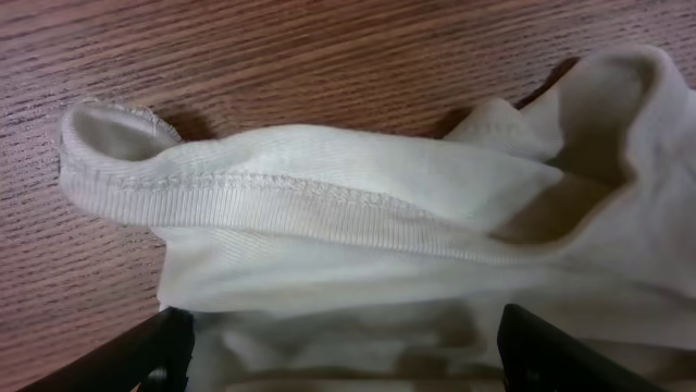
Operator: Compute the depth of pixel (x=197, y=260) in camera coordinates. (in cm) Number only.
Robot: 9.5
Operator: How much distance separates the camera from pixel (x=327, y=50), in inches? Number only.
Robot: 3.9
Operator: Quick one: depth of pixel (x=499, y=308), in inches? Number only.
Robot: 4.2
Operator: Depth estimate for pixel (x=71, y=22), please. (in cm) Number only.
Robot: 9.1
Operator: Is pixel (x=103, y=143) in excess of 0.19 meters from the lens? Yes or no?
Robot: No
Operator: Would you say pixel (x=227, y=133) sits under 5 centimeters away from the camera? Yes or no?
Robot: No
